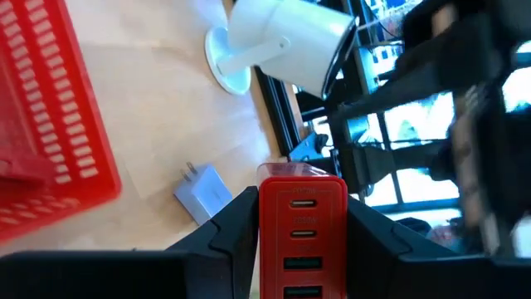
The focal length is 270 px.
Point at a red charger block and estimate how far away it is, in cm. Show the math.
Position in the image: (303, 224)
Edges: (260, 237), (346, 237)
Size in the image = 346 - 260 = 86 px
Real size ≈ 2.7 cm
Distance from the camera = focal length · real size / size in the image = 270 · 2.7 / 86 = 8.5 cm
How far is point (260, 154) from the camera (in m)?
0.452
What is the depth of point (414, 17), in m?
0.160
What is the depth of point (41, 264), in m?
0.035
